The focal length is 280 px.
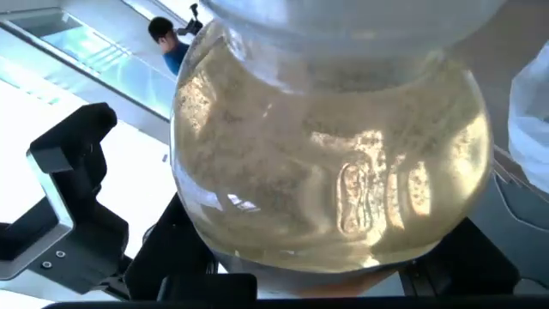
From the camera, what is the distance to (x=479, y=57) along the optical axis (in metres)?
0.67

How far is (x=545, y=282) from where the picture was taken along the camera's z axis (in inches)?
35.71

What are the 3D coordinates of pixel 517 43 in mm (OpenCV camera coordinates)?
(536, -241, 607)

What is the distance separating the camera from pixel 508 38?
631 millimetres

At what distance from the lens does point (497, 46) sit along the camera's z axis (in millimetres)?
644

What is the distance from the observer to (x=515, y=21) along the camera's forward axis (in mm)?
643

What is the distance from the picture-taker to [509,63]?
595 millimetres

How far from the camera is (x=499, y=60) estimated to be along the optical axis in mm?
618

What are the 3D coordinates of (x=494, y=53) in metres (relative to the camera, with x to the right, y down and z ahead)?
(0.511, -0.229, 0.638)

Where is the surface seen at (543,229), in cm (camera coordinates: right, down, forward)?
(95.8, 27.1, 98.0)

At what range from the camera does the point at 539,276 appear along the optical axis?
92.4 cm

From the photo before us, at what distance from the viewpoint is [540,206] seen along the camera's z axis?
102.2cm
